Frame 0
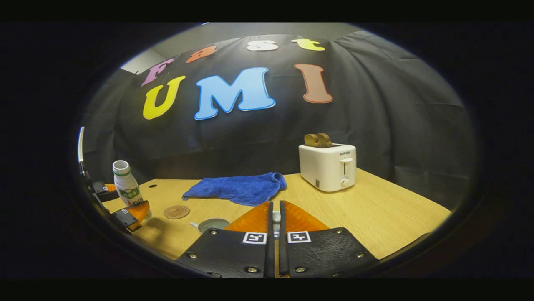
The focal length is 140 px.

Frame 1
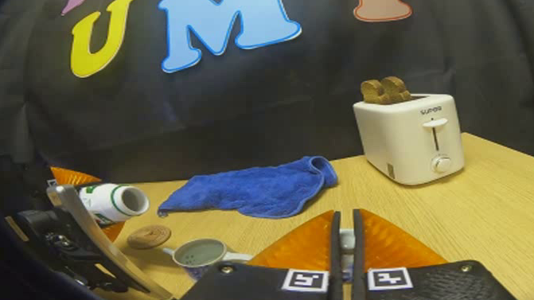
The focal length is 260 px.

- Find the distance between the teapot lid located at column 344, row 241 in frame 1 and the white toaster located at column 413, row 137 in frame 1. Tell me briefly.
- About 264 mm.
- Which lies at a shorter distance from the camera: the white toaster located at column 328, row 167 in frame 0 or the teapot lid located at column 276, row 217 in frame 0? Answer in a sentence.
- The teapot lid is in front.
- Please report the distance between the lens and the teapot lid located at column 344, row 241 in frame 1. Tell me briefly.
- 107 mm.
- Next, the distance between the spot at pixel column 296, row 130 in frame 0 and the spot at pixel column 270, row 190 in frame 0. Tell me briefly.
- Close to 310 mm.
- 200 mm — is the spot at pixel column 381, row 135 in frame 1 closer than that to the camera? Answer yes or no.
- No
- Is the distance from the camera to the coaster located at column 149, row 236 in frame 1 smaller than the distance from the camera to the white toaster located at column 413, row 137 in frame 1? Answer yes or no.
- No
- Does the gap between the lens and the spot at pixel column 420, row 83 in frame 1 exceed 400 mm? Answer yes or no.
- Yes
